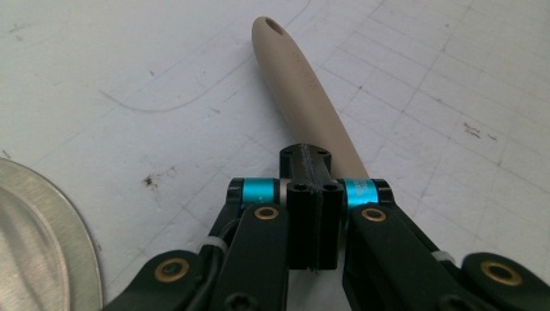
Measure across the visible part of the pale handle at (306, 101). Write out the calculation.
True size ≈ 1.7 cm
Opposite edges: (284, 114), (324, 91)
Apparent size = √((324 - 284)² + (114 - 91)²) = 46 px
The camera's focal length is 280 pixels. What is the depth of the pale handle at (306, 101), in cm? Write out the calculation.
Depth = focal length · true size / apparent size = 280 · 1.7 / 46 = 10.3 cm
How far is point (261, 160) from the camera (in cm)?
11.7
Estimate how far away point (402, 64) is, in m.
0.154
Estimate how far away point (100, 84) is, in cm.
13.1
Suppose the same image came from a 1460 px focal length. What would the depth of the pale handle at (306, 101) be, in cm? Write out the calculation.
Depth = focal length · true size / apparent size = 1460 · 1.7 / 46 = 54.0 cm
